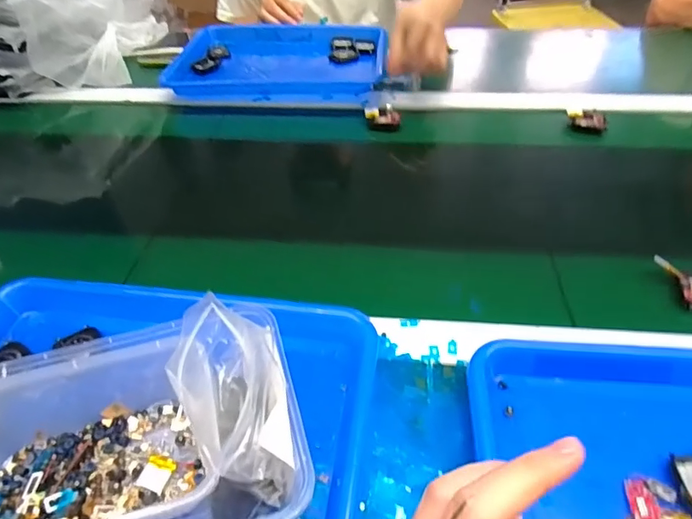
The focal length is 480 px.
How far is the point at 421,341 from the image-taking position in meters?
0.396

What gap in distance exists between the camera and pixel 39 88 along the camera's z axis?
0.728 metres

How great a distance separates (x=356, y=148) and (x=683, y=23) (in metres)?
0.686

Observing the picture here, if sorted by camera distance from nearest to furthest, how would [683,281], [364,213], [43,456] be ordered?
1. [43,456]
2. [683,281]
3. [364,213]

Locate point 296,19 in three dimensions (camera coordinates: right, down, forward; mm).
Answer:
(-88, -427, 853)

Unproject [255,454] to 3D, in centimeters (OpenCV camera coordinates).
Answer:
(-4.9, 10.6, 26.0)

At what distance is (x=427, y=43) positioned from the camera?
2.058ft

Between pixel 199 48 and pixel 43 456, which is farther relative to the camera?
pixel 199 48

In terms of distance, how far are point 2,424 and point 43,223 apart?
2.819ft

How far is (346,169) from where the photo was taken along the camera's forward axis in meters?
1.209

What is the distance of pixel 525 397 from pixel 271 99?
54.9 centimetres

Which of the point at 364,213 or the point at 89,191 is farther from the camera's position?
the point at 364,213

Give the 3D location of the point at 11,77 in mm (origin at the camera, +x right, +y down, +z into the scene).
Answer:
(-482, -262, 690)

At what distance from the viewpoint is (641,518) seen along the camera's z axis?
0.926 ft

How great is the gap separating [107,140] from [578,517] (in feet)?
2.884

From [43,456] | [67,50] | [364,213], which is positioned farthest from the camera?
[364,213]

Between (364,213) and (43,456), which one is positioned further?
(364,213)

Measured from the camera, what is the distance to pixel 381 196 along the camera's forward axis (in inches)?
49.00

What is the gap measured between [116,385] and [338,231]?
3.041 feet

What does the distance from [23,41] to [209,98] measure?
25.9cm

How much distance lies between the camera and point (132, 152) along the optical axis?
38.74 inches

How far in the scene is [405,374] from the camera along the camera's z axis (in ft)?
1.233

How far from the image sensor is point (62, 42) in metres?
0.738
